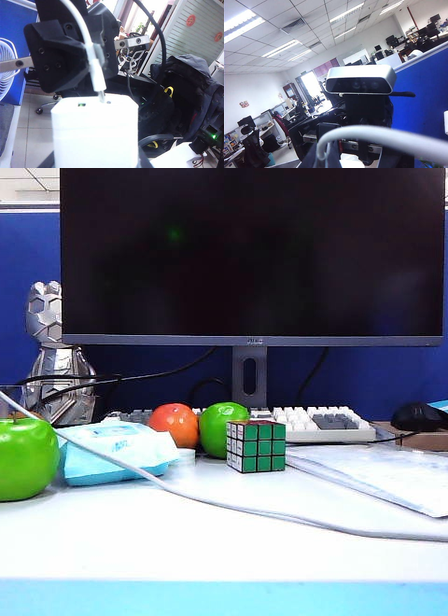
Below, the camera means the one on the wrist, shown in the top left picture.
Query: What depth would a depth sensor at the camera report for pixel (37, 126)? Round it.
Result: Pixel (37, 126) sits 134 cm from the camera.
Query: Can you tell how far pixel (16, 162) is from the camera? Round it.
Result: The estimated depth of pixel (16, 162) from the camera is 102 cm.
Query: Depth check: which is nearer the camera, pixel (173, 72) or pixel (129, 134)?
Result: For pixel (173, 72) versus pixel (129, 134), closer to the camera is pixel (129, 134).
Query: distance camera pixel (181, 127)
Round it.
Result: Pixel (181, 127) is at a depth of 106 cm.
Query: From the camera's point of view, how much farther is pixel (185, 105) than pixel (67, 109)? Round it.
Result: Along the optical axis, pixel (185, 105) is offset behind pixel (67, 109) by 95 cm.
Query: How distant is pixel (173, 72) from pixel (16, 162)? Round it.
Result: The distance of pixel (16, 162) from pixel (173, 72) is about 119 cm.
